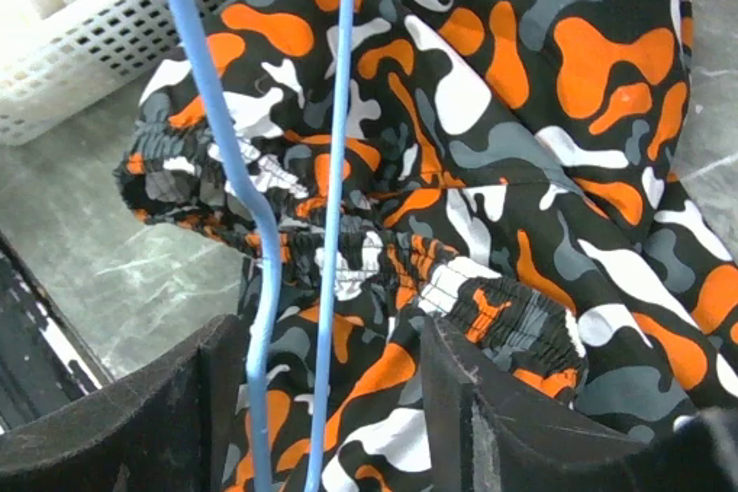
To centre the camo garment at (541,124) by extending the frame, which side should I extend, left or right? right
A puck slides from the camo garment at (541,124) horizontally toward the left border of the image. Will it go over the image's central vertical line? yes
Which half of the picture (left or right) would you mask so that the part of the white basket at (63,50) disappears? left
